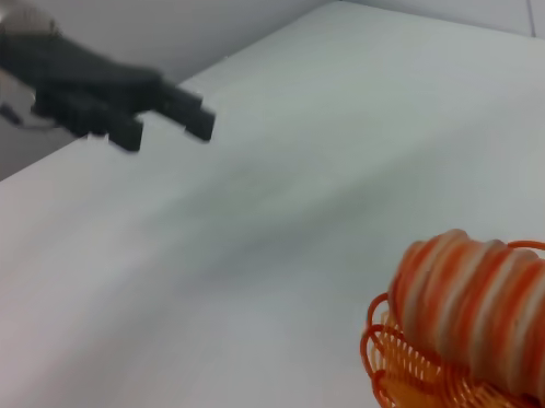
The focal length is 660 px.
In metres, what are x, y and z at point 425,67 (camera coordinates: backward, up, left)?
(-0.681, 0.143, -0.159)

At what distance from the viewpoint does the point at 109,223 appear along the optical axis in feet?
2.194

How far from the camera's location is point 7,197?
0.829m

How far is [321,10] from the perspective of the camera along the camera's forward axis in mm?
976

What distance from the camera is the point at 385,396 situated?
0.330 m

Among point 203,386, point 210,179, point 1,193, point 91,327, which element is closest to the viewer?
point 203,386

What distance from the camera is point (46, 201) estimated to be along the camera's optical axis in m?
0.774

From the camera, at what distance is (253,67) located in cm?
88.5

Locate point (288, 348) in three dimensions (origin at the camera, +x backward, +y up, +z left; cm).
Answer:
(-42.7, -9.2, -1.0)

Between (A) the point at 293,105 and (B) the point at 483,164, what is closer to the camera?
(B) the point at 483,164

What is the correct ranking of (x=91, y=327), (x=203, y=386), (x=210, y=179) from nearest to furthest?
1. (x=203, y=386)
2. (x=91, y=327)
3. (x=210, y=179)

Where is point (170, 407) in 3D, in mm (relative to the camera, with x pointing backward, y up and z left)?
(-427, -128, 64)

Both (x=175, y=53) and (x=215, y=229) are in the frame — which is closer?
(x=215, y=229)

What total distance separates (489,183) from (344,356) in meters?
0.178

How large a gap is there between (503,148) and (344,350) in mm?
218

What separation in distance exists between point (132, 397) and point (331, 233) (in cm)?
18.2

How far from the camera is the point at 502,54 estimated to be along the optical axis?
2.091ft

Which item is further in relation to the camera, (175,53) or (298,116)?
(175,53)

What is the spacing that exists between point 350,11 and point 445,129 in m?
0.413

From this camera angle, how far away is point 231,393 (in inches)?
16.37

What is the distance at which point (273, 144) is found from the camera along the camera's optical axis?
2.204 ft

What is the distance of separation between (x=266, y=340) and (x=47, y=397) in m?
0.166

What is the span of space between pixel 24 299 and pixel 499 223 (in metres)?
0.416
